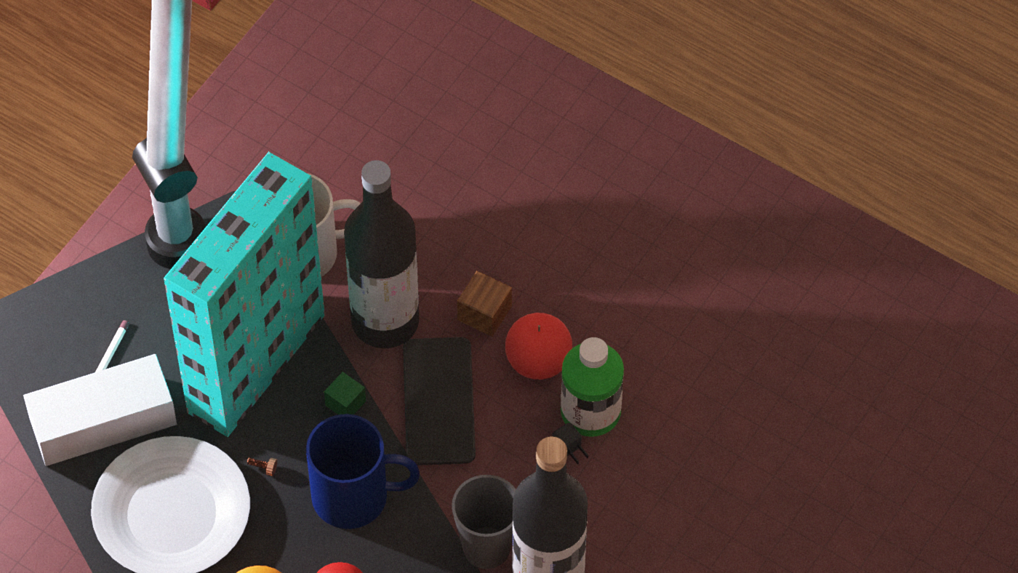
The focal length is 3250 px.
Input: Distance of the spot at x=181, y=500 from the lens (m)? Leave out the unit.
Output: 3.49
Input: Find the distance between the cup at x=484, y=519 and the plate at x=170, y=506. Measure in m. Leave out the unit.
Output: 0.34
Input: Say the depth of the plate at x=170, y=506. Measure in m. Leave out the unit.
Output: 3.49
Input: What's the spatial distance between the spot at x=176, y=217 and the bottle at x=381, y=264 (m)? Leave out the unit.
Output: 0.27
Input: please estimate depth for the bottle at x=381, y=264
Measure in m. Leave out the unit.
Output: 3.44
